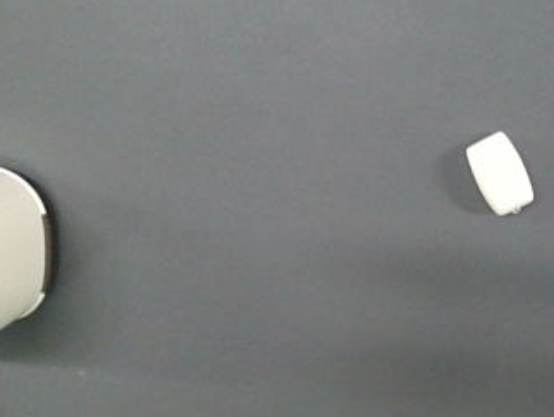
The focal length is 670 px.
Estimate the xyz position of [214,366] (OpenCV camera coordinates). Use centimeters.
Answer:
(-5.6, 14.3, 61.1)

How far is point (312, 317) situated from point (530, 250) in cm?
19.9

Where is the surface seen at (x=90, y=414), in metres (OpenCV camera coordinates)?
(-0.173, 0.193, 0.640)

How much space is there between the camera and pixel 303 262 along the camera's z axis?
579mm

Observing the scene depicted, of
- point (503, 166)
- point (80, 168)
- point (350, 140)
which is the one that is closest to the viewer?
point (503, 166)

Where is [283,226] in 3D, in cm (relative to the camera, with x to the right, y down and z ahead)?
(0.6, 1.6, 57.6)

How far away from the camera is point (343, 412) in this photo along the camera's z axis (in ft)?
1.968

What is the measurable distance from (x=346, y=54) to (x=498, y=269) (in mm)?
219

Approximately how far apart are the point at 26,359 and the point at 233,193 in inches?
9.88

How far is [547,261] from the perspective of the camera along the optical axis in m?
0.543

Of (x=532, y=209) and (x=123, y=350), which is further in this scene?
(x=123, y=350)

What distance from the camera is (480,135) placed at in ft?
1.754

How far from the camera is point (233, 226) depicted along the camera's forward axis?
1.913ft

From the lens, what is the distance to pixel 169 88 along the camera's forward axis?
1.869ft

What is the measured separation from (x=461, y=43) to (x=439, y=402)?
1.022 ft

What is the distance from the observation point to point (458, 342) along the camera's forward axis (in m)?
0.569

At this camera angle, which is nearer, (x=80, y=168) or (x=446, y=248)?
(x=446, y=248)

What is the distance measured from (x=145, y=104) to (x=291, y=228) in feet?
0.508

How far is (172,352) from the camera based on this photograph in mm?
615

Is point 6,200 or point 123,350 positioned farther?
point 123,350

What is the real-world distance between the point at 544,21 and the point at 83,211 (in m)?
0.410

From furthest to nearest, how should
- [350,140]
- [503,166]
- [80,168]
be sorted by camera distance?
[80,168]
[350,140]
[503,166]

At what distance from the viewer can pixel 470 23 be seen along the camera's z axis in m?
0.520
